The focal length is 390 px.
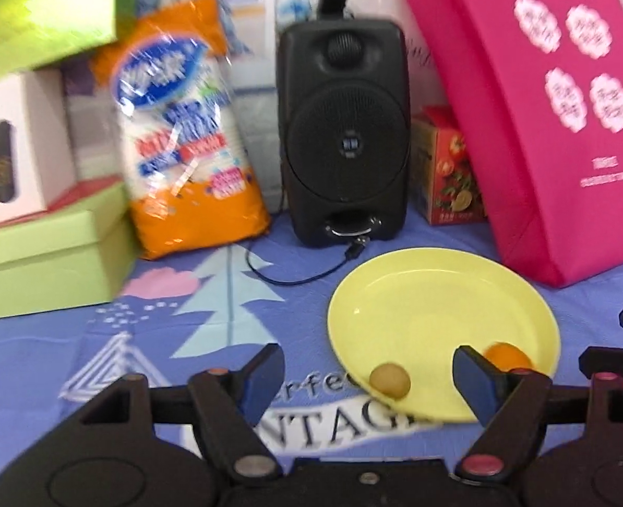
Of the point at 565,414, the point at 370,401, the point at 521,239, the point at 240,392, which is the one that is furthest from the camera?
the point at 521,239

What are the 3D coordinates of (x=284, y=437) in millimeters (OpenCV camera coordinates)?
(-20, 116, 228)

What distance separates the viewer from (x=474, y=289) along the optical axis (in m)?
0.335

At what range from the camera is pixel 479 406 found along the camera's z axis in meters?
0.104

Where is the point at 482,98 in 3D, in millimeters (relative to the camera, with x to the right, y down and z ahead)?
(158, -149, 324)

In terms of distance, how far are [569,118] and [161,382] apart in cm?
45.4

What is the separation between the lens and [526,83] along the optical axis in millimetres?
309

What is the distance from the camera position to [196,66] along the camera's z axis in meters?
0.361

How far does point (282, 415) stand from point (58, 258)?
0.838 ft

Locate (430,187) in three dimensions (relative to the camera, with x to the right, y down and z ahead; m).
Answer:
(0.131, -0.074, 0.417)

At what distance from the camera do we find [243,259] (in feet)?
1.308

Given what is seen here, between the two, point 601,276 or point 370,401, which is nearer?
point 370,401

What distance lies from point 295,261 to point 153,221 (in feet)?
0.511

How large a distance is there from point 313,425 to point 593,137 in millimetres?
405

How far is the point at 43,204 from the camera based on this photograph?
13.26 inches

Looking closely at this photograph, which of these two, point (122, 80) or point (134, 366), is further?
point (122, 80)

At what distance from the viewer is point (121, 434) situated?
64mm

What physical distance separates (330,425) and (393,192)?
24.2 centimetres

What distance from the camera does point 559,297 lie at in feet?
1.030

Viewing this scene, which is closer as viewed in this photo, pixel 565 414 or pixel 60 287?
pixel 565 414

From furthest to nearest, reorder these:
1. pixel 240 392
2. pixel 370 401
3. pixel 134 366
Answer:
pixel 134 366, pixel 370 401, pixel 240 392

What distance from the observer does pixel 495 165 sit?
1.095ft

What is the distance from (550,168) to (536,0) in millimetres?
225
